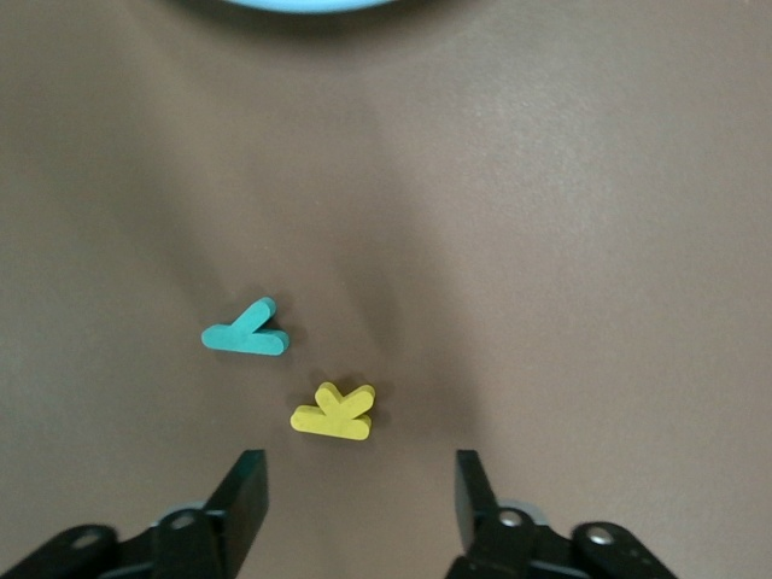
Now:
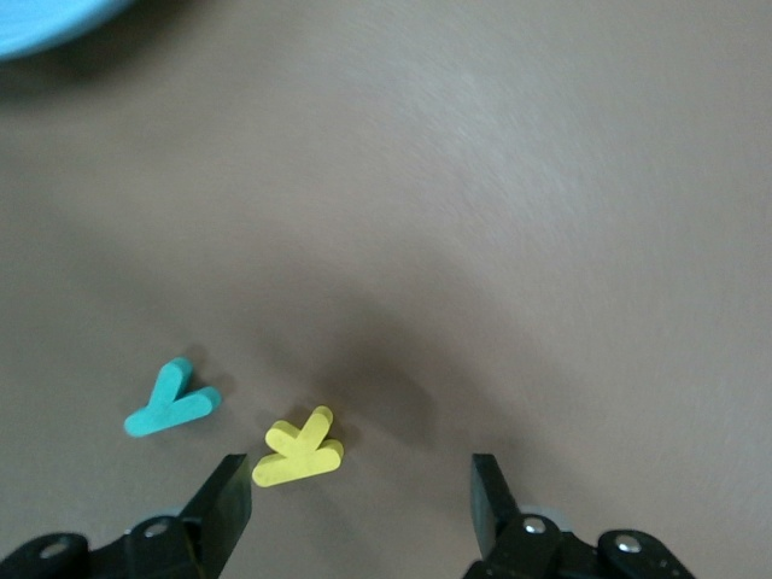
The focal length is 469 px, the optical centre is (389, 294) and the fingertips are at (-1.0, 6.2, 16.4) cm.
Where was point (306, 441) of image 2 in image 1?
[347, 409]
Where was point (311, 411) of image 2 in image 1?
[358, 386]
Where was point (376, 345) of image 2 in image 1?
[429, 352]
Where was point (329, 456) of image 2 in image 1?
[361, 428]
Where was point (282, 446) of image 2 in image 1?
[326, 405]
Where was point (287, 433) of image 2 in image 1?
[334, 396]
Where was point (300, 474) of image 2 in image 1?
[331, 432]
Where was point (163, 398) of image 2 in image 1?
[245, 326]
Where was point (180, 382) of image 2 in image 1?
[265, 320]
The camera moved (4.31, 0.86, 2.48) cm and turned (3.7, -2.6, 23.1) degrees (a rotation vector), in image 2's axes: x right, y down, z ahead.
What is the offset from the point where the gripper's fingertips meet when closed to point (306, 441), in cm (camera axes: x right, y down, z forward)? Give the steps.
In image 1: (347, 409)
Lens distortion: small
With the camera's turn undone = (347, 409) rotated by (-3.7, 2.6, -23.1) degrees = (423, 444)
Disparity in x = 423 − 306 = 117 px
Pixels from centre = 423 − 389 = 34 px
Depth = (focal length × move right − pixels from centre × move ahead) / disparity = (469 × 4.31 − 34 × 2.48) / 117 = (2021.39 − 84.32) / 117 = 1937.07 / 117 = 16.6 cm
Right of the camera = (x − centre x) × depth / focal length = (306 − 389) × 16.6 / 469 = -2.9 cm
Down from the camera = (y − centre y) × depth / focal length = (441 − 294) × 16.6 / 469 = 5.2 cm
From the fingertips = (right, down, depth) − fingertips = (-2.9, 5.2, 16.6) − (-1.0, 6.2, 16.4) = (-1.9, -1.0, 0.2) cm
Between the fingers? maybe
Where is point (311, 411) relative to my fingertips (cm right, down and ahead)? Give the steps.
In image 1: (358, 386)
Lens distortion: small
With the camera's turn undone = (358, 386) rotated by (-3.7, 2.6, -23.1) degrees = (424, 418)
Disparity in x = 424 − 311 = 113 px
Pixels from centre = 424 − 389 = 35 px
Depth = (focal length × move right − pixels from centre × move ahead) / disparity = (469 × 4.31 − 35 × 2.48) / 113 = (2021.39 − 86.8) / 113 = 1934.59 / 113 = 17.1 cm
Right of the camera = (x − centre x) × depth / focal length = (311 − 389) × 17.1 / 469 = -2.8 cm
Down from the camera = (y − centre y) × depth / focal length = (411 − 294) × 17.1 / 469 = 4.3 cm
From the fingertips = (right, down, depth) − fingertips = (-2.8, 4.3, 17.1) − (-1.0, 6.2, 16.4) = (-1.8, -1.9, 0.7) cm
Between the fingers? no
